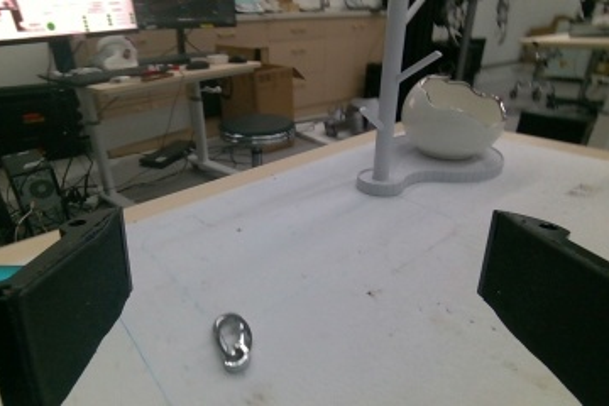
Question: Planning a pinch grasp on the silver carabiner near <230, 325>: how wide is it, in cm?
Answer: 2.4 cm

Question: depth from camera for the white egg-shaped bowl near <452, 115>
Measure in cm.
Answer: 46.6 cm

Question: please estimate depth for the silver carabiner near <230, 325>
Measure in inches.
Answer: 10.7 in

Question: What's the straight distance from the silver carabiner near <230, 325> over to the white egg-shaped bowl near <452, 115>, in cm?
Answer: 38.4 cm

